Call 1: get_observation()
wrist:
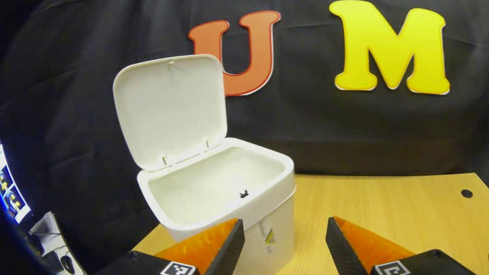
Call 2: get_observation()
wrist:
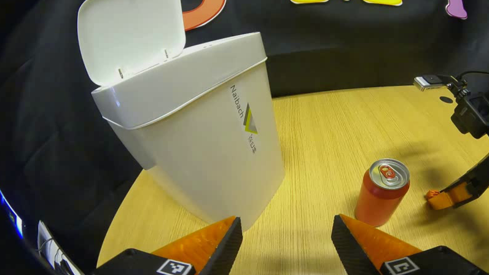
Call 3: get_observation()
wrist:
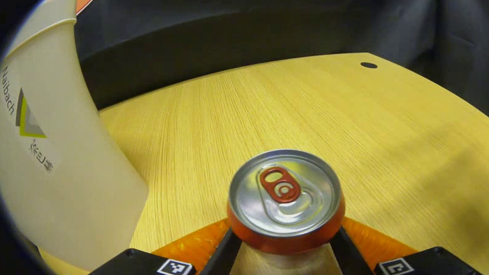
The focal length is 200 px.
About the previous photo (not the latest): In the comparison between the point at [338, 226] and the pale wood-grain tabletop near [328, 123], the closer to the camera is the point at [338, 226].
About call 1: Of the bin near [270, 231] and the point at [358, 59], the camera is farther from the point at [358, 59].
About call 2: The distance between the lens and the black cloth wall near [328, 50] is 0.485m.
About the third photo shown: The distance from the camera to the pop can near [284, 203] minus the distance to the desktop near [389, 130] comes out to -0.150m.
